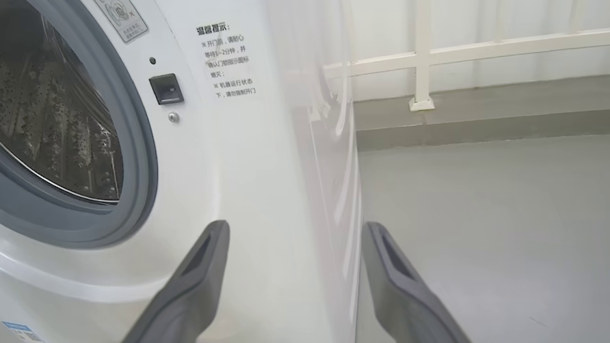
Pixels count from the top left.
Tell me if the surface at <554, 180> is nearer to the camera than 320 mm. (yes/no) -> no
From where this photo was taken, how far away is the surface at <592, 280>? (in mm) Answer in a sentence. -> The image puts the surface at <592, 280> at a depth of 547 mm.
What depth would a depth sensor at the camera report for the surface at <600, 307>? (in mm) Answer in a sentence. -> The image puts the surface at <600, 307> at a depth of 507 mm.
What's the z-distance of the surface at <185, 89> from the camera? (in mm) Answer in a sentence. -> From the viewpoint of this photo, the surface at <185, 89> is 242 mm away.
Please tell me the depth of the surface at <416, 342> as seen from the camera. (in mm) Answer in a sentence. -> From the look of it, the surface at <416, 342> is 65 mm from the camera.
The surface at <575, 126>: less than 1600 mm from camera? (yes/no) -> yes
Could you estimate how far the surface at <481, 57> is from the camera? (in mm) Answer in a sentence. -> Along the camera's viewing axis, the surface at <481, 57> is 928 mm out.
